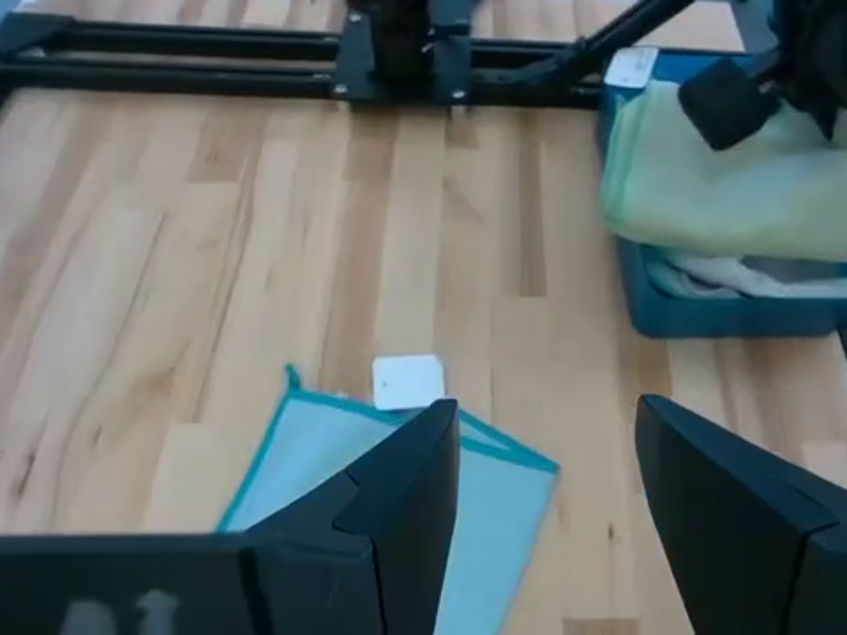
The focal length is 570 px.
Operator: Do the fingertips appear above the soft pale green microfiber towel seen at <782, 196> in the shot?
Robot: no
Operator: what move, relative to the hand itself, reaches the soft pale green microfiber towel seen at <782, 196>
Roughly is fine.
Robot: right 180 mm, up 6 mm, forward 286 mm
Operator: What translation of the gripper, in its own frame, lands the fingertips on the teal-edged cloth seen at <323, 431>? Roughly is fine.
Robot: left 126 mm, down 146 mm, forward 242 mm
